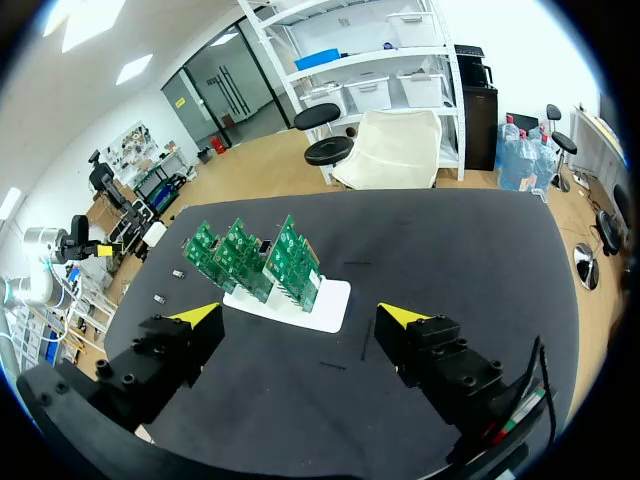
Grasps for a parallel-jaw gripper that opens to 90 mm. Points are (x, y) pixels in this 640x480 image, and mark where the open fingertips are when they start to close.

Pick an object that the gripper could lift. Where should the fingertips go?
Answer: [[260, 288], [309, 223]]

